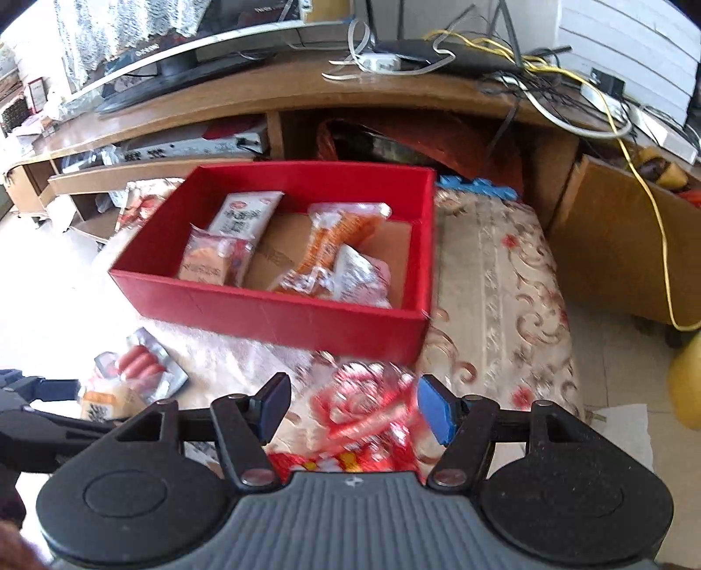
(1) At what distance from the camera does the red box at pixel 281,316 appear?
Solution: About 0.230 meters.
(2) At what distance from the camera does the cake at pixel 107,406 appear?
Solution: About 0.178 meters.
(3) At what distance from the camera does the red bag at pixel 368,421 appear?
Solution: About 0.229 meters.
(4) At what distance from the camera does the cloth at pixel 495,281 appear?
Solution: About 0.298 meters.
(5) At what distance from the camera does the sausage pack at pixel 140,366 appear?
Solution: About 0.241 meters.
